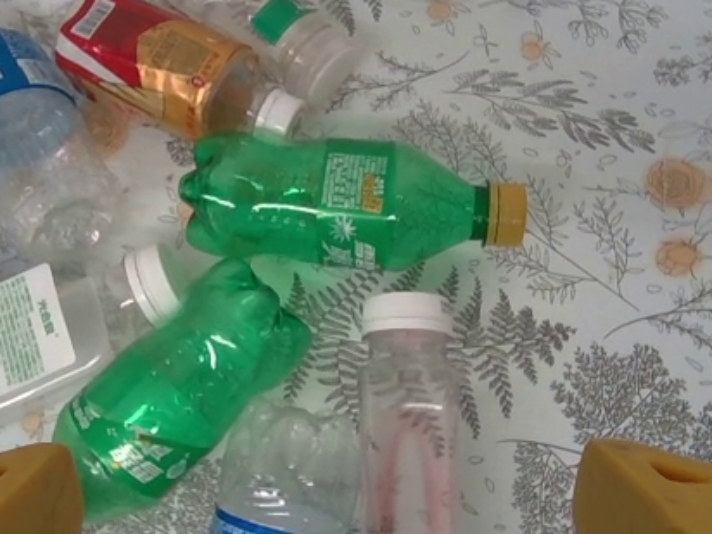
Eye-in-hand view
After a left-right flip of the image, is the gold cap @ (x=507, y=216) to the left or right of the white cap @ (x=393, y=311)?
left

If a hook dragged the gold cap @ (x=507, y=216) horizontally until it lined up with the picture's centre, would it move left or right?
left

